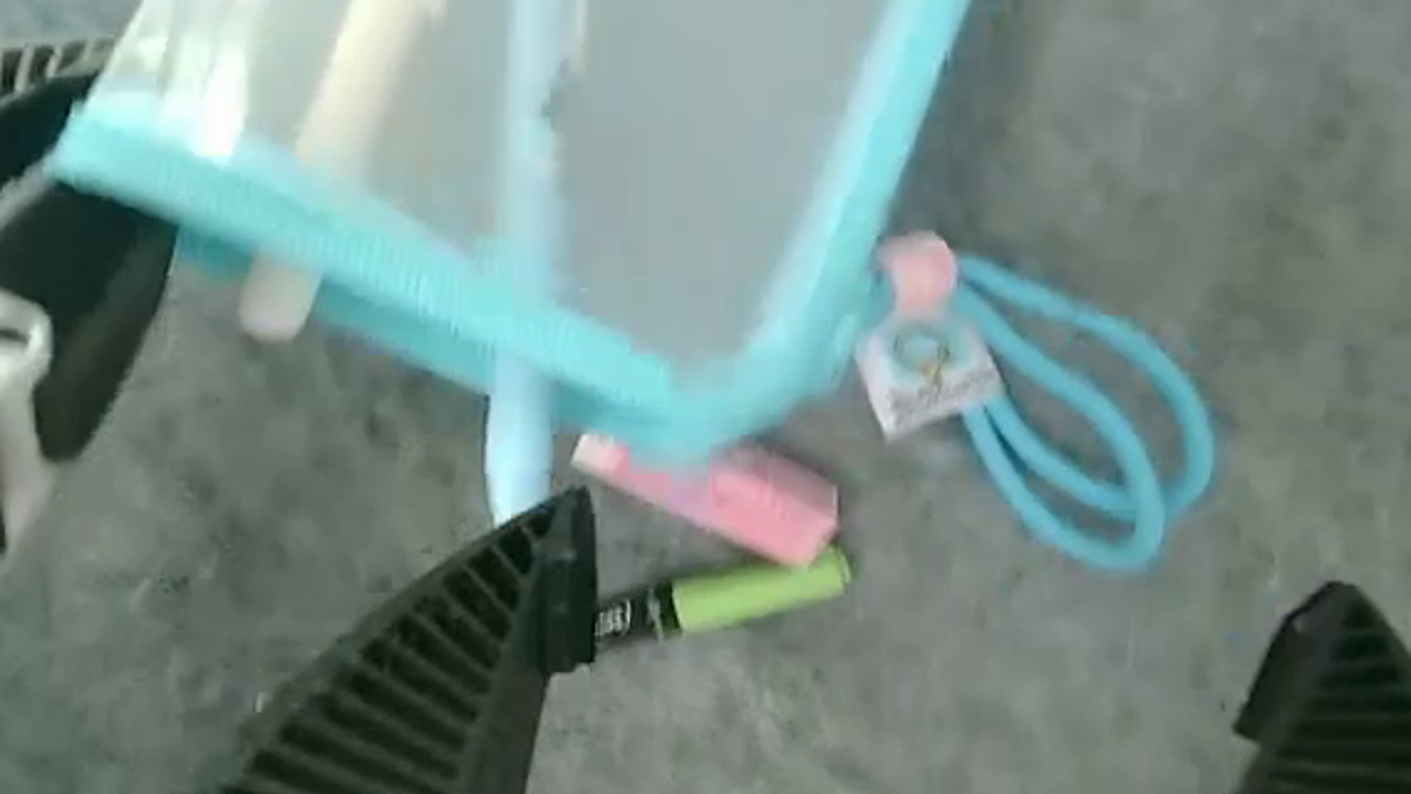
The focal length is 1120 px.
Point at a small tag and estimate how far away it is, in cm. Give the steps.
Pixel: (916, 365)
Edge pixels: (866, 389), (983, 341)
Apparent size = sqrt((983 - 866)^2 + (389 - 341)^2) = 126 px
True size ≈ 2.8 cm
Distance from the camera = focal length * true size / apparent size = 1120 * 2.8 / 126 = 24.9 cm
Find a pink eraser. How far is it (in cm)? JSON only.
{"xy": [707, 490], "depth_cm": 25.2}
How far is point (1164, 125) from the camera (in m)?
0.254
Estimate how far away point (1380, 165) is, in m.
0.255
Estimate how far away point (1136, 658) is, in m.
0.271
